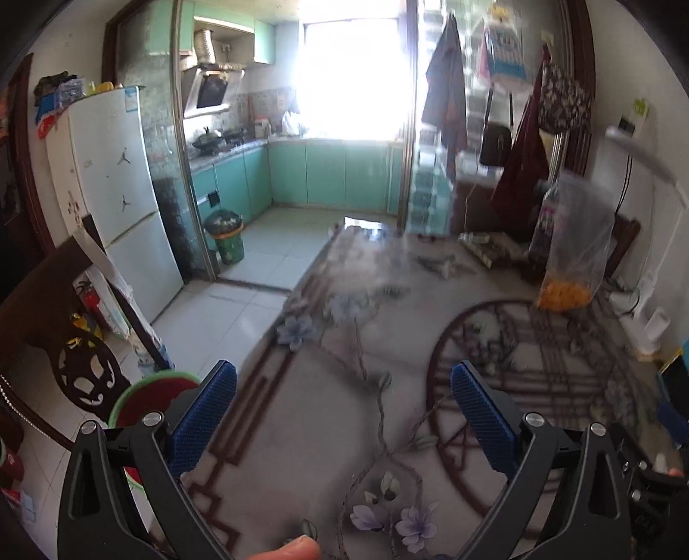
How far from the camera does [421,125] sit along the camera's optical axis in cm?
86.6

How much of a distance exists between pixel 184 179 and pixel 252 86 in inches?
83.78

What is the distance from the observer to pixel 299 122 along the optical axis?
2.50 meters

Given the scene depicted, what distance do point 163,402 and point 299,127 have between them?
2.90 meters

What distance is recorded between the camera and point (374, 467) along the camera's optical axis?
231mm

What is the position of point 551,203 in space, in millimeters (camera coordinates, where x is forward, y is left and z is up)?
(373, -395, 167)

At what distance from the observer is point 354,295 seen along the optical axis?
0.45 metres

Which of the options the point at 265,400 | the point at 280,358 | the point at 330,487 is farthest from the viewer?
the point at 280,358

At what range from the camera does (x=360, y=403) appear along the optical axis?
0.29 metres

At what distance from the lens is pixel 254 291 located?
5.364ft

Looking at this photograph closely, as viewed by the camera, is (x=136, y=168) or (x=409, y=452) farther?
(x=136, y=168)

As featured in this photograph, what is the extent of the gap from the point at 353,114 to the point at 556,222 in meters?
2.70

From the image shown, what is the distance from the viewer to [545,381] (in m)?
0.29

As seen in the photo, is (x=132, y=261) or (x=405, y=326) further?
(x=132, y=261)

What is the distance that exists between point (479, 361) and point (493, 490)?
0.611ft

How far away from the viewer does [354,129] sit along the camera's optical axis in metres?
2.47

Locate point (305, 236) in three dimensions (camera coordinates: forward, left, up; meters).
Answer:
(2.212, 0.342, 0.456)

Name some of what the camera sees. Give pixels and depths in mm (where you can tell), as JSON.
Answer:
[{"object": "flowered tablecloth", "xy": [344, 430], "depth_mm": 265}, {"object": "green bin", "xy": [226, 239], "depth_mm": 1768}, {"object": "wooden chair", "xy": [64, 327]}]
